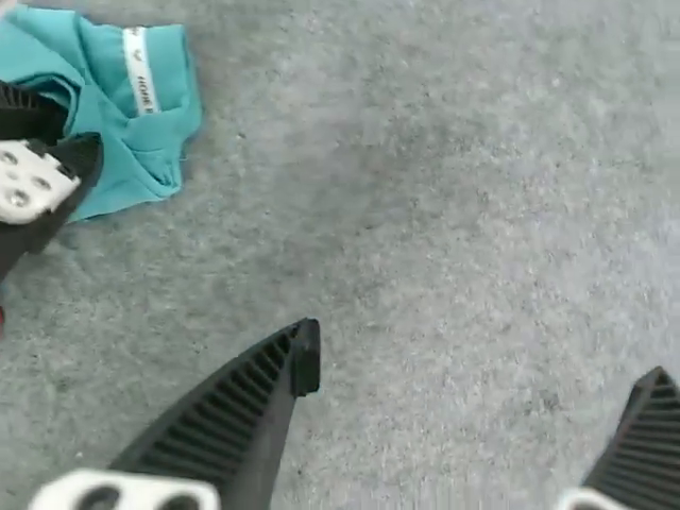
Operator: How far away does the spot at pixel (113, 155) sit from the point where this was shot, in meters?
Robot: approximately 0.224 m
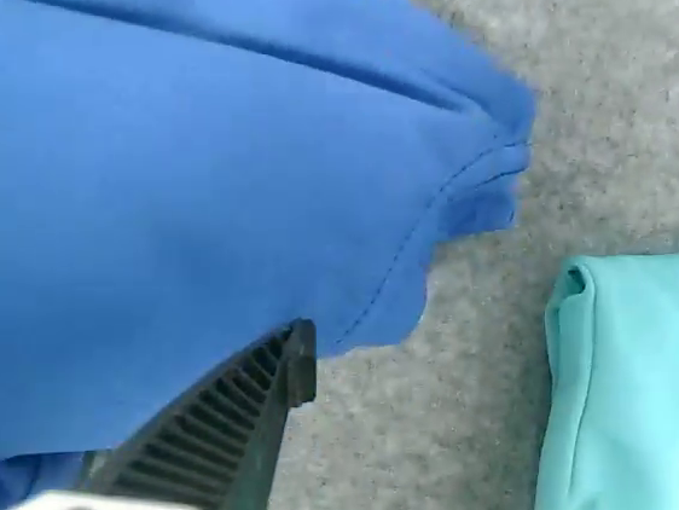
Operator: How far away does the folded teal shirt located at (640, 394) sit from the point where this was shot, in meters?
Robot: approximately 0.170 m
